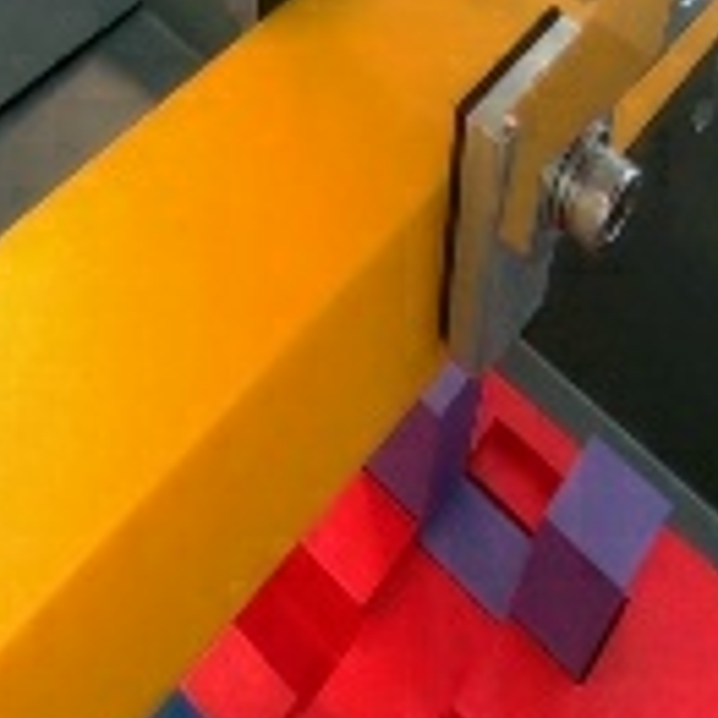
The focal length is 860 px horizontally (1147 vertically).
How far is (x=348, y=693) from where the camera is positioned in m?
0.300

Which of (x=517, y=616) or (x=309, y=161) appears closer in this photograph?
(x=309, y=161)

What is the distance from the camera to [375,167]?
114 mm

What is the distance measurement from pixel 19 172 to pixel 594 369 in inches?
12.32

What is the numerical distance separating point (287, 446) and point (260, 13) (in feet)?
0.172

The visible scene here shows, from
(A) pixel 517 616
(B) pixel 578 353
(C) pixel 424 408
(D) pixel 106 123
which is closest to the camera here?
(C) pixel 424 408

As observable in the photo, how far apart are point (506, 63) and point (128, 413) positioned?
0.058m

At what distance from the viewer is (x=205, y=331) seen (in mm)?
99

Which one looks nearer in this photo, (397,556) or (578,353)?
(397,556)

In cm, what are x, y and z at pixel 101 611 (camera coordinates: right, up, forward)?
(-2.8, -2.1, 9.2)

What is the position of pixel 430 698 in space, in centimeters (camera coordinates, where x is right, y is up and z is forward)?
(2.5, -9.1, 30.1)

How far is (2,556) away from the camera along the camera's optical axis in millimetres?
86

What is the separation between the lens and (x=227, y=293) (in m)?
0.103

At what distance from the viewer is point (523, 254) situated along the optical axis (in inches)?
4.66

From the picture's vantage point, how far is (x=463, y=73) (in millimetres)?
123

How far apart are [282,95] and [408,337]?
3.1 cm

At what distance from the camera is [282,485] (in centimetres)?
11.3

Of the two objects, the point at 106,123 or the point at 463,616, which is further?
the point at 106,123

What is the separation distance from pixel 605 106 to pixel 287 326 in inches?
1.74

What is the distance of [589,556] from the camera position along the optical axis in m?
0.257

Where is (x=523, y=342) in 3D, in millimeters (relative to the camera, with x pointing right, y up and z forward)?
(82, 6, 431)

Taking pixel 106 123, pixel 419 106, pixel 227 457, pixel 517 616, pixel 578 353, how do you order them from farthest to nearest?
pixel 106 123
pixel 578 353
pixel 517 616
pixel 419 106
pixel 227 457

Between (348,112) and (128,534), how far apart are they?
0.054 metres
